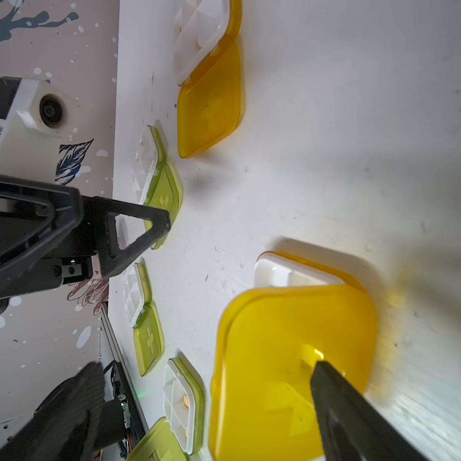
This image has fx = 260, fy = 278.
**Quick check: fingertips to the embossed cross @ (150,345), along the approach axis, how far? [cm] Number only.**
21.0

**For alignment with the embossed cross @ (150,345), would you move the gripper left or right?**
left

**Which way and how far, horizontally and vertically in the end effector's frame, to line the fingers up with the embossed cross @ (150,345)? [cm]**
left: 8.7 and down: 23.1

